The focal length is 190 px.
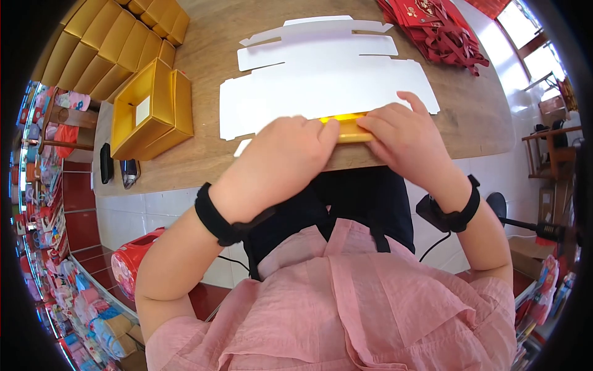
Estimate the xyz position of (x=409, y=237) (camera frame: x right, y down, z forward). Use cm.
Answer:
(28.5, 12.7, 41.8)

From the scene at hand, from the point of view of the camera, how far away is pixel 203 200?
166 millimetres

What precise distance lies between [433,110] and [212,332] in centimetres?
44.0

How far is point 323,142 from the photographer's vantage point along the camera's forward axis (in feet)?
0.593

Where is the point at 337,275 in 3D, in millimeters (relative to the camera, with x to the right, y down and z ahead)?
(52, 116, 230)

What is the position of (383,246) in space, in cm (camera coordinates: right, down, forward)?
(16.1, 11.1, 32.2)

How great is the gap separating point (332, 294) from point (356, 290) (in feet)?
0.105

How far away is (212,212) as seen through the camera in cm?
16.1

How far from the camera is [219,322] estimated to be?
0.175m

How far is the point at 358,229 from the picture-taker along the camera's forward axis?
359 millimetres

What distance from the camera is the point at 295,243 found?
338mm

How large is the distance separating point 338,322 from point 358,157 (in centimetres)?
21.6

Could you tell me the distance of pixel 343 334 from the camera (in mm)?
161

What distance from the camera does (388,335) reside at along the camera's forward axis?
5.65 inches

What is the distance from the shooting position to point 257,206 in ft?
0.586
